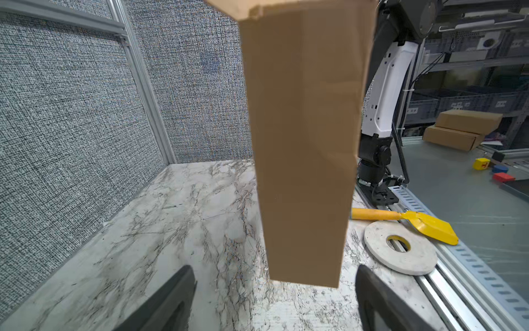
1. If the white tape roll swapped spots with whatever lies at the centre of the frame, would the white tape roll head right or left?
left
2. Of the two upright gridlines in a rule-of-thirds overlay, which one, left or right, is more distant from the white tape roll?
left
